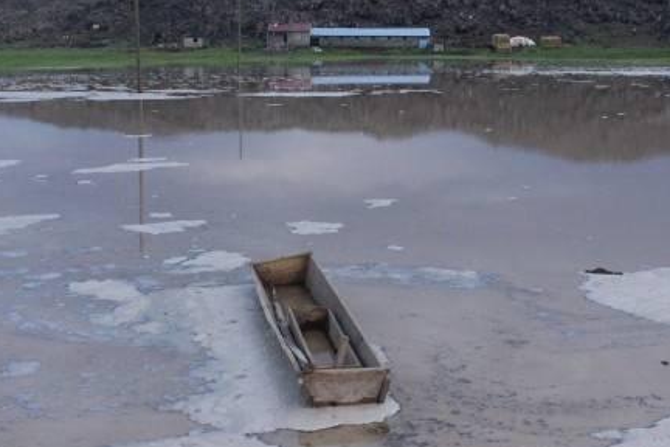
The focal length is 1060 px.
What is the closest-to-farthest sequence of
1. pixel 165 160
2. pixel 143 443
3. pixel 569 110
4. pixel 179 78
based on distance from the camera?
1. pixel 143 443
2. pixel 165 160
3. pixel 569 110
4. pixel 179 78

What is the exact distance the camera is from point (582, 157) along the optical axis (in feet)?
69.2

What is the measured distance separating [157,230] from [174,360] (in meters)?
5.30

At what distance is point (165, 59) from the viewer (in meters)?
68.7

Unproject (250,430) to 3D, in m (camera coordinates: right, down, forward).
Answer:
(-0.59, 1.44, 7.39)

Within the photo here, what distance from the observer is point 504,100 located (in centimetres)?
3507

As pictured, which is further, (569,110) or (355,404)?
(569,110)

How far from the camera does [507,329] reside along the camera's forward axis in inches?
378

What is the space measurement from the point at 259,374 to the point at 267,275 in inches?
93.2

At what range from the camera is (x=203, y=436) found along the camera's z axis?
24.1 ft

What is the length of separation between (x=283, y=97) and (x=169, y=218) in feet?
74.1

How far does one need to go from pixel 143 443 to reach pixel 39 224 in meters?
7.92

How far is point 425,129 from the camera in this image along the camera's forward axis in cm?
2661

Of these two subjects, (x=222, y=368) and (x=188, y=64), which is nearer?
(x=222, y=368)

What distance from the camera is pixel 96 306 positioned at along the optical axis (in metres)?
10.5

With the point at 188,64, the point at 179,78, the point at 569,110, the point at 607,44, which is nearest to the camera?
the point at 569,110

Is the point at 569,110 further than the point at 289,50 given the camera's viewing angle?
No

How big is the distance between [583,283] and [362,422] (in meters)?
4.45

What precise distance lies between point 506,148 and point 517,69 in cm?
3409

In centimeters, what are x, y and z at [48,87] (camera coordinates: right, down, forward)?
(-1170, -555, 4351)

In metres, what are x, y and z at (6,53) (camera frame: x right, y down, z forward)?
(-23.05, -11.94, 74.83)

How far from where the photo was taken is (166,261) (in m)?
12.3

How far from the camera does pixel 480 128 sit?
26774mm
